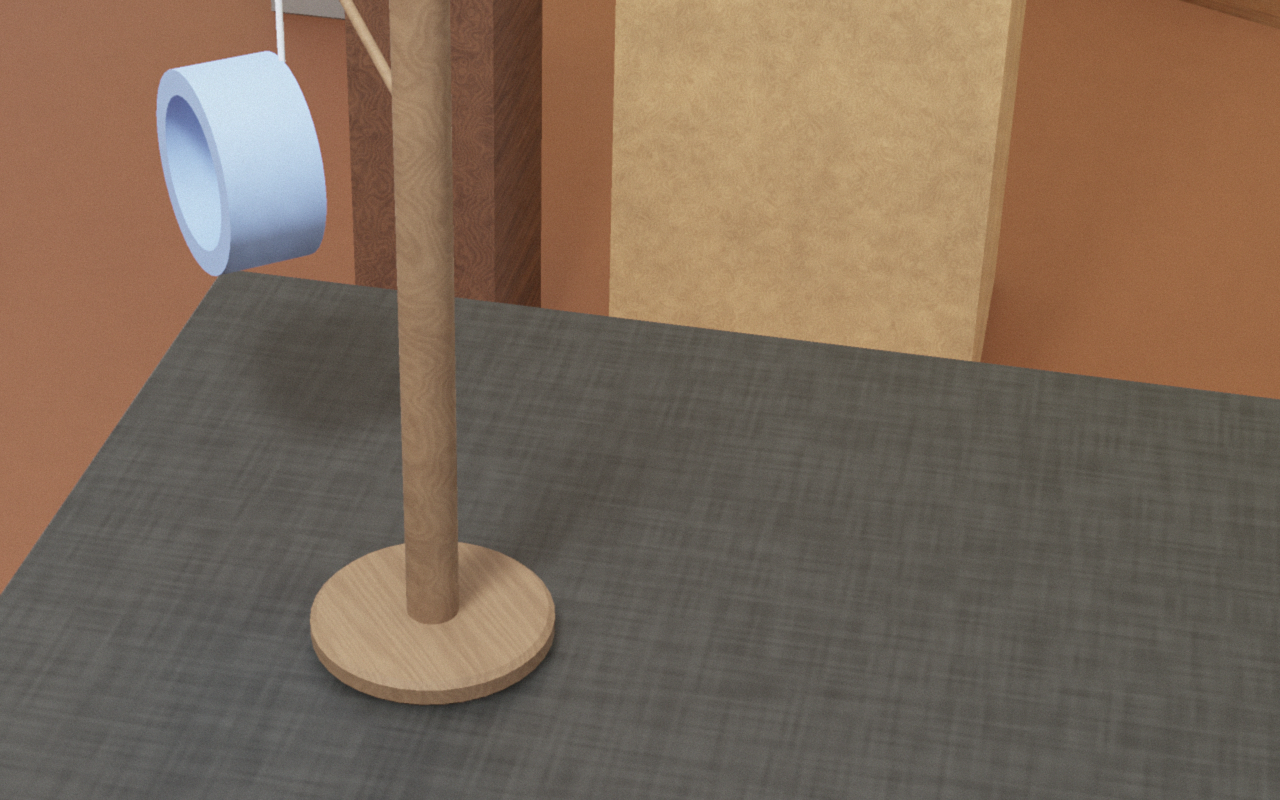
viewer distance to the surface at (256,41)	3.4 m.
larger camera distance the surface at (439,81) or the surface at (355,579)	The surface at (355,579).
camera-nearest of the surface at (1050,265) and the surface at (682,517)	The surface at (682,517).
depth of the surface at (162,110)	1.3 m.
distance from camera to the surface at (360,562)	1.3 m.
